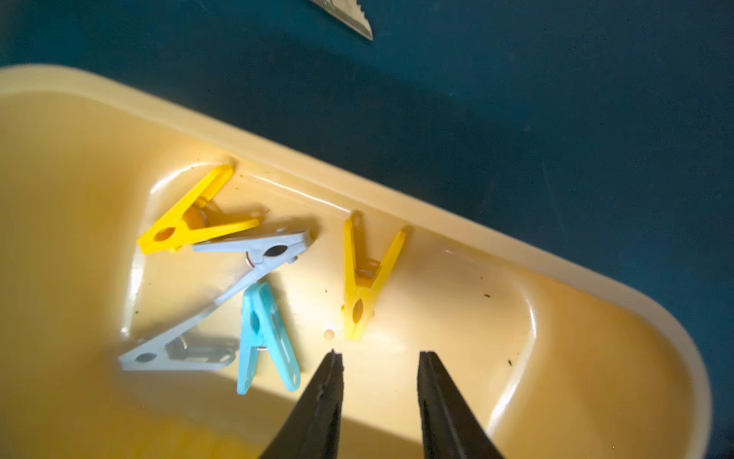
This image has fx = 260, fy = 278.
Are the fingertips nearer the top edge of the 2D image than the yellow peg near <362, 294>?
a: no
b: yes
a
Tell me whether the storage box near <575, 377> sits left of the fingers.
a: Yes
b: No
b
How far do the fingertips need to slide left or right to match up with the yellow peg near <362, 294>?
Left 0.008 m
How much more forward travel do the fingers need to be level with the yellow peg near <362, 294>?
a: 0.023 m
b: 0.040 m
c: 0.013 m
b
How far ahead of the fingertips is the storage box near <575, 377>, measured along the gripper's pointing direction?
0.019 m
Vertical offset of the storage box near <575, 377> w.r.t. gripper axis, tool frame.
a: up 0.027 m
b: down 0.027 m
b
